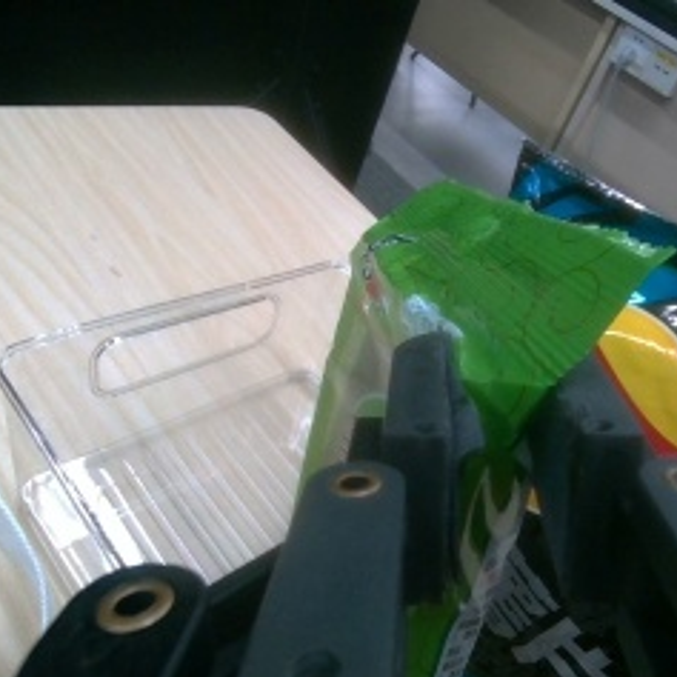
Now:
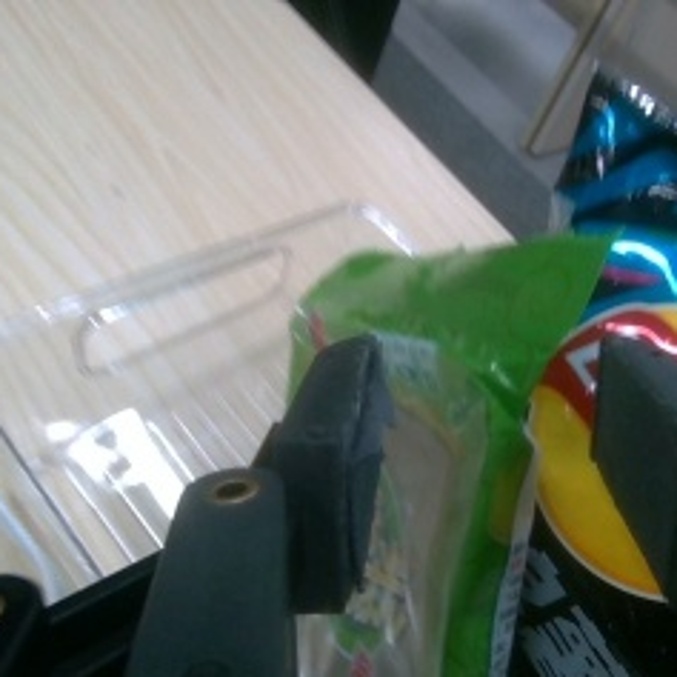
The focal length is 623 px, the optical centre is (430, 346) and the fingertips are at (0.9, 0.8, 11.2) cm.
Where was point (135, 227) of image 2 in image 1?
[128, 299]
